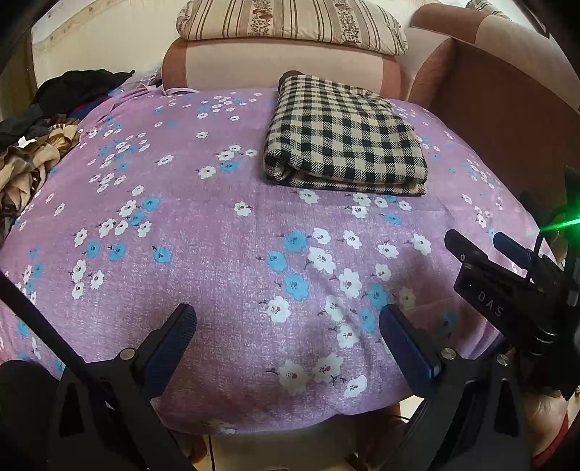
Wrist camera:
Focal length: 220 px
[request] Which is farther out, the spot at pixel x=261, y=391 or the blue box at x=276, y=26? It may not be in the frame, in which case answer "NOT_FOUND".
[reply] NOT_FOUND
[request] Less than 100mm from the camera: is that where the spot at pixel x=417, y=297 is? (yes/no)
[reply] no
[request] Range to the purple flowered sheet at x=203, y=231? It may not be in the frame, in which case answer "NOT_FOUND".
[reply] Relative to the camera, the purple flowered sheet at x=203, y=231 sits at a depth of 203mm.
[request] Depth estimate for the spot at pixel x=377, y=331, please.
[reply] The scene depth at the spot at pixel x=377, y=331 is 158mm.
